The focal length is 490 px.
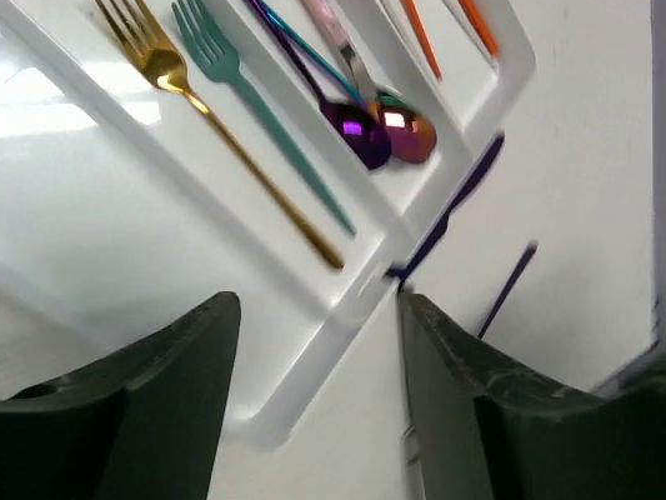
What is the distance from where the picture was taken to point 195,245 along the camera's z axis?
287 millimetres

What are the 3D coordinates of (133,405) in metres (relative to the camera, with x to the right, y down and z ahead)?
(-0.031, 0.024, 0.076)

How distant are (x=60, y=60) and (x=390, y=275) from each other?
22.7 centimetres

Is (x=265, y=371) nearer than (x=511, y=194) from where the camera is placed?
Yes

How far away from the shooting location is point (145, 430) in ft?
0.27

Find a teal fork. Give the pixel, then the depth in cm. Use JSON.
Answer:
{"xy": [260, 108], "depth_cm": 29.1}

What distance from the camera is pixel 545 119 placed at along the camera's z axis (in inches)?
17.99

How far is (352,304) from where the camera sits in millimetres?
339

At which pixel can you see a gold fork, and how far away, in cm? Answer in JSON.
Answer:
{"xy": [198, 99], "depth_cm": 27.5}

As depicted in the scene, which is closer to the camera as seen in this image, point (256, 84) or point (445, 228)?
point (256, 84)

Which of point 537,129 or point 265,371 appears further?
point 537,129

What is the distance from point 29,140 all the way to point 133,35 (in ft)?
0.24

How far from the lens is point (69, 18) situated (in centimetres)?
23.8

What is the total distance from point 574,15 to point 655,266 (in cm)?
33.8

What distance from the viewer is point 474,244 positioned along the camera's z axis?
16.63 inches

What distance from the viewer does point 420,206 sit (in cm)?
36.8

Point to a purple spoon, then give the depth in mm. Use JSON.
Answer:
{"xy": [352, 131], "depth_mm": 310}

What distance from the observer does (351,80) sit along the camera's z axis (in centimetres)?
32.7

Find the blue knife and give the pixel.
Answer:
(446, 211)

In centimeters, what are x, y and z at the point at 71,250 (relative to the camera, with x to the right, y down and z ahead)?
(-13.5, 0.0, 25.2)

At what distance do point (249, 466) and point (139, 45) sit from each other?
0.27 m
